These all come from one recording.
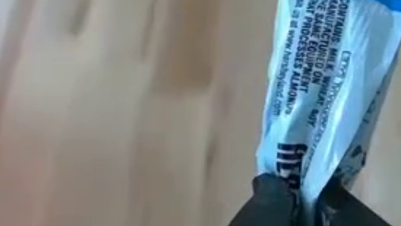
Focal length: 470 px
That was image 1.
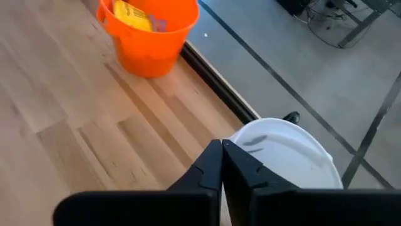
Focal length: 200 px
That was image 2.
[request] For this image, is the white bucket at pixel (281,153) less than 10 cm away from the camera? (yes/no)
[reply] no
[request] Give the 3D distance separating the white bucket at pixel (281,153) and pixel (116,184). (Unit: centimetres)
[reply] 23.6
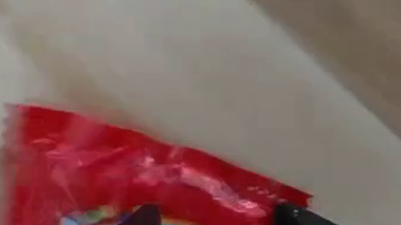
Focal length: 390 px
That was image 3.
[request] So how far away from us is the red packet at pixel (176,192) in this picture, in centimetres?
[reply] 11.0
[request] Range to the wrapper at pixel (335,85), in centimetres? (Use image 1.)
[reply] 9.7
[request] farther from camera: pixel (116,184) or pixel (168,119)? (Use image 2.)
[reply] pixel (168,119)
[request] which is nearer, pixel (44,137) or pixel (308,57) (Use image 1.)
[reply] pixel (308,57)
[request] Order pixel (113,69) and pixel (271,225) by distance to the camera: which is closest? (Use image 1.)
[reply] pixel (271,225)
